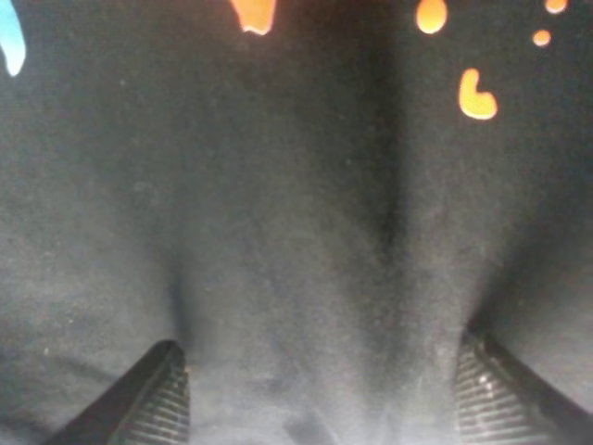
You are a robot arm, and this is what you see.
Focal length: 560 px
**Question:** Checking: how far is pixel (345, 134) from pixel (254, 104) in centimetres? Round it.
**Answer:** distance from pixel (345, 134) to pixel (254, 104) is roughly 2 cm

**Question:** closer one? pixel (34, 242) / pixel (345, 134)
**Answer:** Of pixel (34, 242) and pixel (345, 134), the one in front from the camera's view is pixel (345, 134).

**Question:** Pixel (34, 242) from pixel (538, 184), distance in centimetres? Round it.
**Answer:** Taking depth into account, pixel (34, 242) and pixel (538, 184) are 11 cm apart.

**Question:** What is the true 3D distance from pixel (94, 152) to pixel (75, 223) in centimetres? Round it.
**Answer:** The 3D distance between pixel (94, 152) and pixel (75, 223) comes to 2 cm.

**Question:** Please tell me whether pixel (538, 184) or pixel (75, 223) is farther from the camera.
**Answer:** Of the pair pixel (538, 184) and pixel (75, 223), the one farther out is pixel (75, 223).

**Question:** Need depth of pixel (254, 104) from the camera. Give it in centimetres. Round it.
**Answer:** From the lens, pixel (254, 104) is about 10 cm away.

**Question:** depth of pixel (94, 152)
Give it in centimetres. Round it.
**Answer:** The distance between the lens and pixel (94, 152) is 11 cm.

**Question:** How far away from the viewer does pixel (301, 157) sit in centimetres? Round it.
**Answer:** The range from the camera to pixel (301, 157) is 11 cm.

